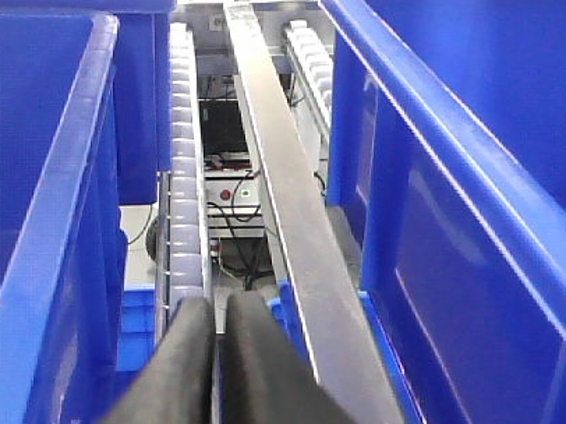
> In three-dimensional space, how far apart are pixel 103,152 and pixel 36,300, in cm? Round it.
16 centimeters.
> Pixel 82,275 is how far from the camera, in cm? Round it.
27 centimeters.
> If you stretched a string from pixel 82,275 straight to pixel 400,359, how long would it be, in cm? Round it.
19 centimeters.
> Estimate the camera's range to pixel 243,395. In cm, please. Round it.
9 centimeters.
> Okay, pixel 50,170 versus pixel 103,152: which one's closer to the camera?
Pixel 50,170.
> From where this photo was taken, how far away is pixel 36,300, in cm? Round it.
18 centimeters.
